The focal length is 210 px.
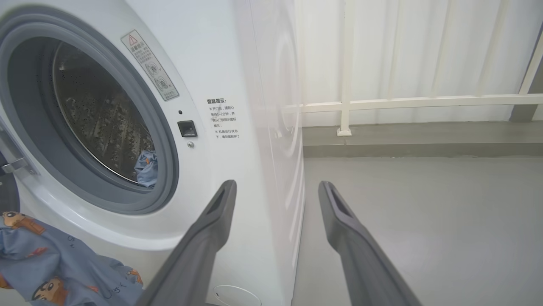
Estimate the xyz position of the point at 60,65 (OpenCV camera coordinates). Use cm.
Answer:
(-40.7, -19.9, 38.0)

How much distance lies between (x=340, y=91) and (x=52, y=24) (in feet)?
3.531

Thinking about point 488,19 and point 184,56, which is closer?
point 184,56

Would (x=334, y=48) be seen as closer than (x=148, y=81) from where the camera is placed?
No

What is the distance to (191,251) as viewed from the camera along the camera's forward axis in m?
0.067

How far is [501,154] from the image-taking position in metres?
0.885

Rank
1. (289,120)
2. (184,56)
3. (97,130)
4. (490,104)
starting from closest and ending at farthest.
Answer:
(184,56)
(289,120)
(97,130)
(490,104)

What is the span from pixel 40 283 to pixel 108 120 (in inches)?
19.66

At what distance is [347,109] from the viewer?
3.589 ft

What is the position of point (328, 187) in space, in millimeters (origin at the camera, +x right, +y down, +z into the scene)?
(28, 9, 100)

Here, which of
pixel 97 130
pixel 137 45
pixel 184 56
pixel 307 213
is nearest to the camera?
pixel 184 56

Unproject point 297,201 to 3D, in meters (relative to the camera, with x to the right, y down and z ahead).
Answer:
(0.071, 0.089, 0.572)

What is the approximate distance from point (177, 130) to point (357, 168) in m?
0.892

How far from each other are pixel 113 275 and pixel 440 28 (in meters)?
1.352

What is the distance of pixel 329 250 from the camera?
0.623 meters

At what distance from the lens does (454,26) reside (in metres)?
0.840

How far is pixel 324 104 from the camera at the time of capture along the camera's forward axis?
3.658 feet

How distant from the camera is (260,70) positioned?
242 mm

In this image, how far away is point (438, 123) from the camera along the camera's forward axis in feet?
3.670

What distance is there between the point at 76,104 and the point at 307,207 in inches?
29.78

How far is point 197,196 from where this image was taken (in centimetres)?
33.7

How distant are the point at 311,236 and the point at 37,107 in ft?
2.393
